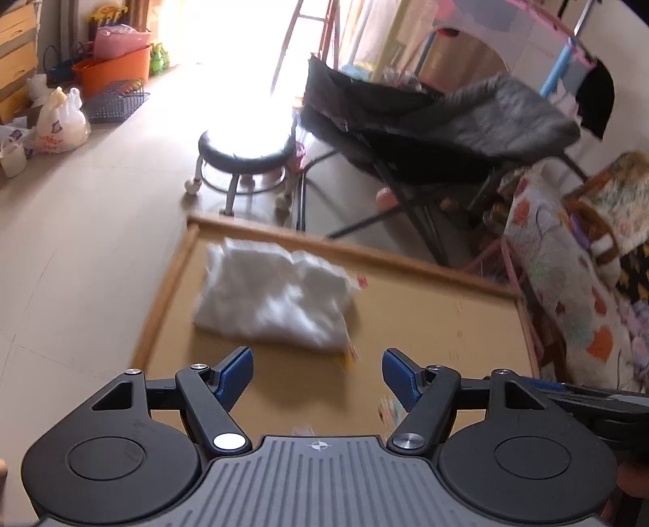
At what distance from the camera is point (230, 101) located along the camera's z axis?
152.1 cm

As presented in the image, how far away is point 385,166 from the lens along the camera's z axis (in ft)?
2.231

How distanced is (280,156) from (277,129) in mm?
169

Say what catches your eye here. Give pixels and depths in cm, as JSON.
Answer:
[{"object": "table", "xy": [426, 324], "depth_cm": 34.0}]

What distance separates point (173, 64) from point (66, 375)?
2449 mm

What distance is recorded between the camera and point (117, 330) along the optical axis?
2.211 feet

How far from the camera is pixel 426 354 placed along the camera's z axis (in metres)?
0.316

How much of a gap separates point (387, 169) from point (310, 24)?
55.72 inches

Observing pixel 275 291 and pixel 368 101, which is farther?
pixel 368 101

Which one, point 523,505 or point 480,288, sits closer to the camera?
point 523,505

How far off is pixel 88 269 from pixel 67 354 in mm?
278

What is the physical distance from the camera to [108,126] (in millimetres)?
1161

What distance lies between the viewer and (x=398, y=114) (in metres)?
0.956

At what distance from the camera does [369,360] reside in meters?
0.298

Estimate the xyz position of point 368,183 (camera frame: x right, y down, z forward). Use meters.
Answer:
(0.214, -0.437, 1.299)

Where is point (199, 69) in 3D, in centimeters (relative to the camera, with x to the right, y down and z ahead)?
(-94.6, -165.4, 181.2)

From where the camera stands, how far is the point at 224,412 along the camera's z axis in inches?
2.83
